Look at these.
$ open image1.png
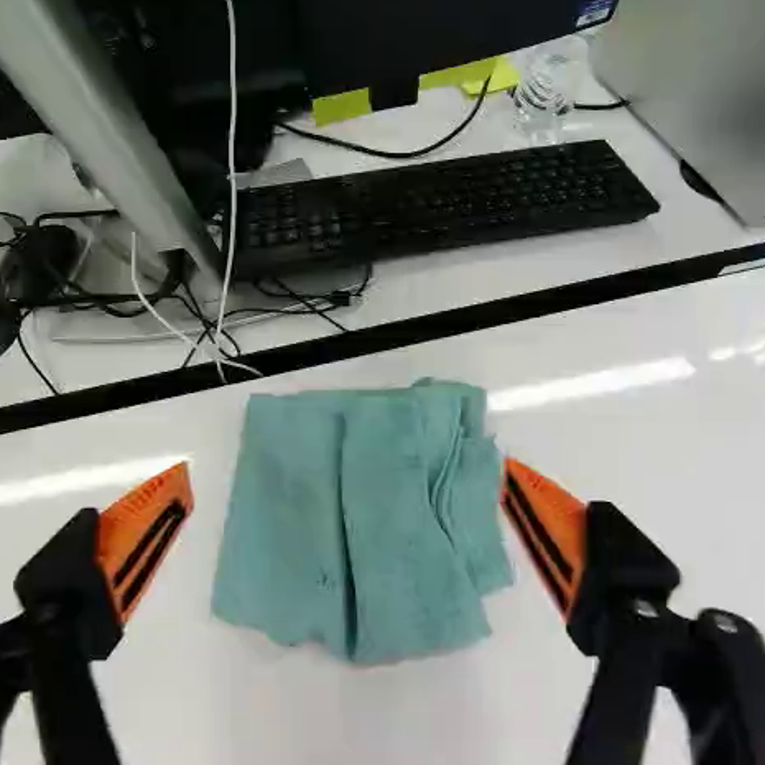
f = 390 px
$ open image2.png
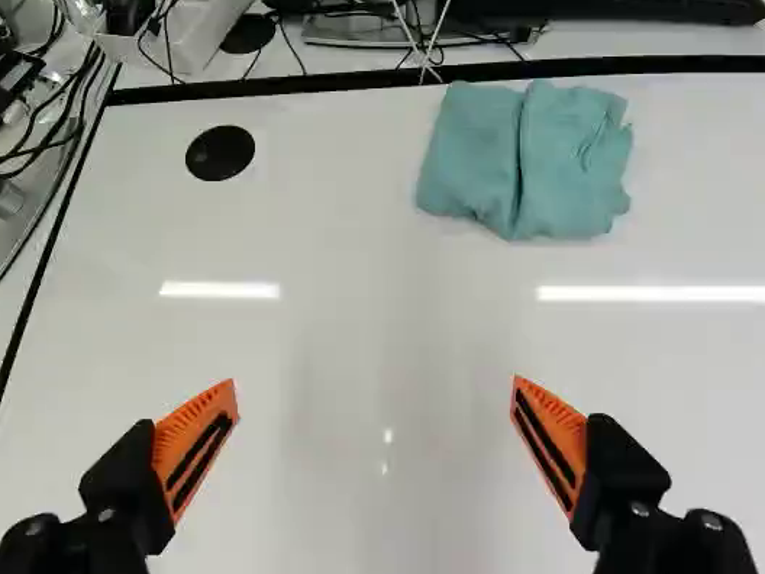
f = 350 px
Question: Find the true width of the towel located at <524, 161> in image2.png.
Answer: 8.9 inches or so.

